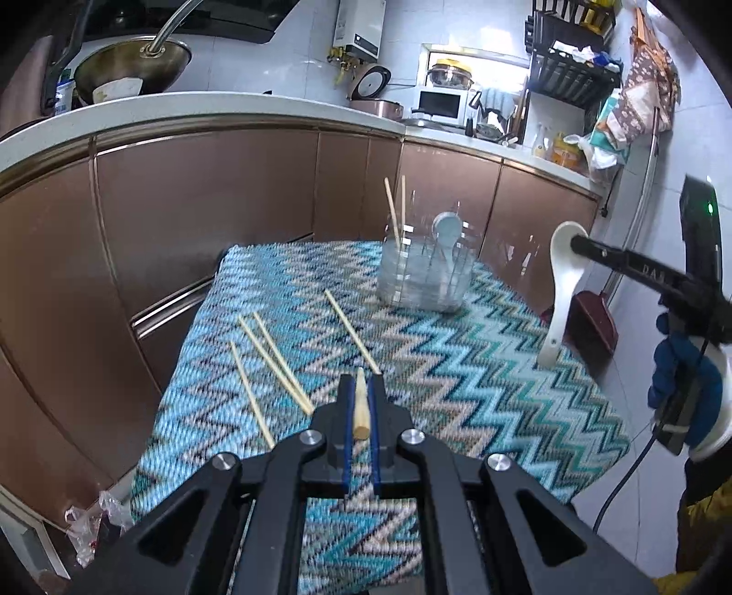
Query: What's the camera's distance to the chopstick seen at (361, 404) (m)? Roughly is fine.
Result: 0.10 m
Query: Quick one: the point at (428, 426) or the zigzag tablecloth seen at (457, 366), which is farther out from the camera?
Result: The zigzag tablecloth seen at (457, 366)
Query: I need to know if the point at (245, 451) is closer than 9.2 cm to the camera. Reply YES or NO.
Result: NO
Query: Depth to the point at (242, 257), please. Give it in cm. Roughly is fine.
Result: 54 cm
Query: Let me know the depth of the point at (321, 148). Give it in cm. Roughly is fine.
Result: 69 cm
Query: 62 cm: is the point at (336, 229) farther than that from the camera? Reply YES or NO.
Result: YES
